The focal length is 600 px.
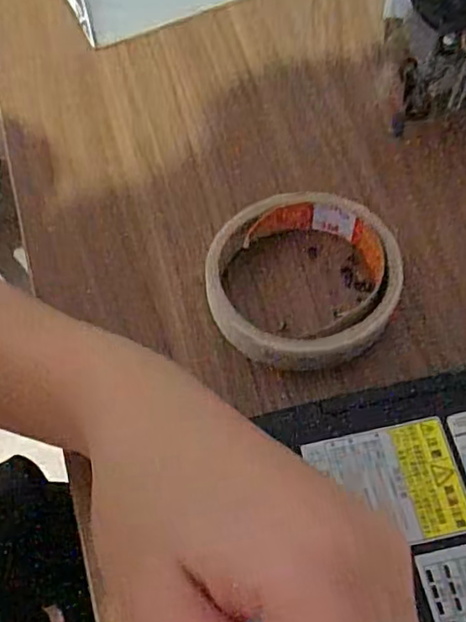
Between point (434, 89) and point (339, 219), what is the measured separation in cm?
8.5

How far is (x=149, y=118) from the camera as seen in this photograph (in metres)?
0.36

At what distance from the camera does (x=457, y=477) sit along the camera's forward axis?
21.8 cm

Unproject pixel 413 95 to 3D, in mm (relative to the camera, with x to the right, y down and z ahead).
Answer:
(92, -106, 332)

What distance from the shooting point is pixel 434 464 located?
0.722 ft

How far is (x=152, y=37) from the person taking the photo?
39.0 centimetres

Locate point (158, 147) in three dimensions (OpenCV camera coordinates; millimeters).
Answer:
(-42, -87, 356)

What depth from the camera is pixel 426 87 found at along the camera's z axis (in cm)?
32.9

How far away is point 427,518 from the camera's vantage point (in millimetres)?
210

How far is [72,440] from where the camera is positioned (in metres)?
0.21

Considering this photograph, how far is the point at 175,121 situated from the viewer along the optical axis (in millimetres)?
358

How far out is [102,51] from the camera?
15.58 inches

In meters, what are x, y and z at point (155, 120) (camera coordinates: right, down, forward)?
(-0.044, -0.102, 0.358)
